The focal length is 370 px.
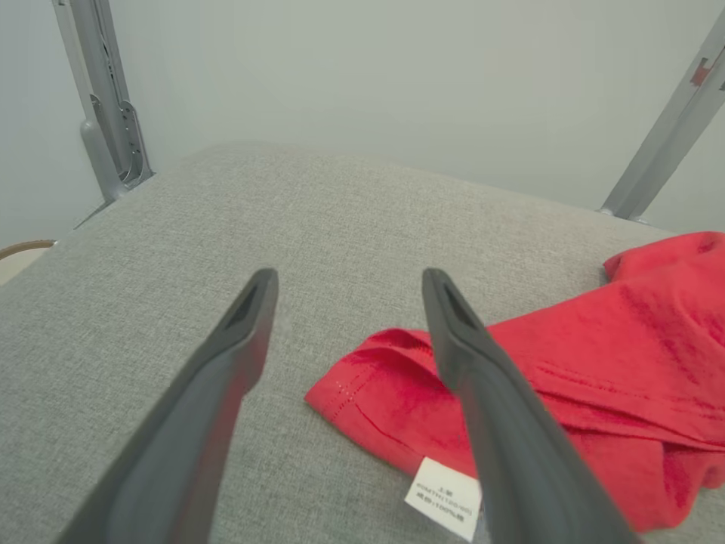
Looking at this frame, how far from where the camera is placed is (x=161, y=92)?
0.701 m

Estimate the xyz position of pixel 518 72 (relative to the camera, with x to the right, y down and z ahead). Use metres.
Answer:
(0.243, -0.312, 0.573)

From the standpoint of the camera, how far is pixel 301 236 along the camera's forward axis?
280 mm

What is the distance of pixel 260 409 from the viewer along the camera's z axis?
18.1cm

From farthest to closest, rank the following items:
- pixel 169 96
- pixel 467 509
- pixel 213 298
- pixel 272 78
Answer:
pixel 169 96
pixel 272 78
pixel 213 298
pixel 467 509

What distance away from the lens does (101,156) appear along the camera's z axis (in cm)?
65.7

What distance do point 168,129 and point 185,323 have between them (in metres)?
0.711

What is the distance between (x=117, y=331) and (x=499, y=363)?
0.694ft

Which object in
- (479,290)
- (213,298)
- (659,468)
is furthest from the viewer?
(479,290)

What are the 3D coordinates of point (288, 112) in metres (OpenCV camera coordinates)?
(-0.141, -0.303, 0.682)

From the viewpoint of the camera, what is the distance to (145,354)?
7.62 inches

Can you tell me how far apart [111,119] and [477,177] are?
732 millimetres

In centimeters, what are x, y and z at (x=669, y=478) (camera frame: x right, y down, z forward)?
(14.1, 9.5, 17.2)

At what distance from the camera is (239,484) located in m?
0.157

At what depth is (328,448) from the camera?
173 mm

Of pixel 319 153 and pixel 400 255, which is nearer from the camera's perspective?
pixel 400 255

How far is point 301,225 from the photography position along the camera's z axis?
291 millimetres

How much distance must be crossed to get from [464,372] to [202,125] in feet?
2.661

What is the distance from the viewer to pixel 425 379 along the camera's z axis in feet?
0.624

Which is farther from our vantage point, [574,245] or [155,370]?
[574,245]

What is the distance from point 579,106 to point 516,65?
0.398 ft

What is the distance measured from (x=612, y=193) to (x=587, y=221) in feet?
1.273

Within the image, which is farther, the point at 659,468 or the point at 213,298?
the point at 213,298
